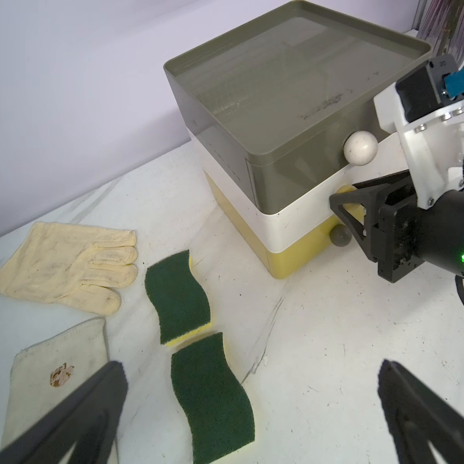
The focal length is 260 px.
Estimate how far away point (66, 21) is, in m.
0.383
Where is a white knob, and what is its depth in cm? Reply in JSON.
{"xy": [360, 147], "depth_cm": 23.8}
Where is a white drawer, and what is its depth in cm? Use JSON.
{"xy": [291, 224], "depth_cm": 28.3}
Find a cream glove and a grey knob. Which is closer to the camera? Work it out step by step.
Cream glove: at (67, 265), depth ≈ 43.2 cm
Grey knob: at (340, 237), depth ≈ 34.6 cm
Depths: 34.6 < 43.2
Closer to the camera: grey knob
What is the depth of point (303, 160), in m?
0.227
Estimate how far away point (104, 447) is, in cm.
8.2
